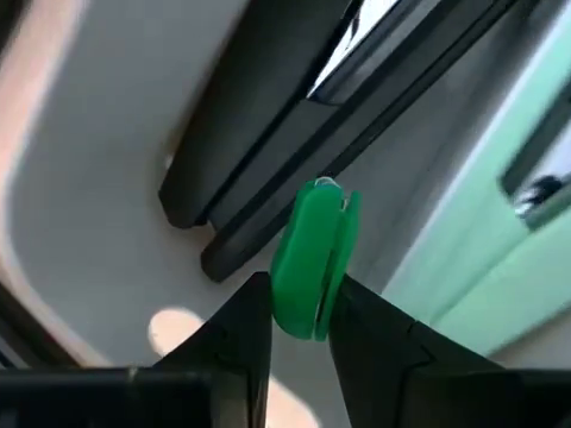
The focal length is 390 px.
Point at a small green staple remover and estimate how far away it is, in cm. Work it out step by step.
Position in the image: (312, 257)
Endpoints: (288, 333), (336, 183)
Size in pixels = sqrt((336 - 288)**2 + (333 - 183)**2) = 157 px
Physical size ~ 3.8 cm
Depth = focal length * physical size / size in pixels = 390 * 3.8 / 157 = 9.4 cm
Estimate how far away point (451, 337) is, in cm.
14.8
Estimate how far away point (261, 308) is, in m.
0.083
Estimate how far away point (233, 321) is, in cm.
7.5
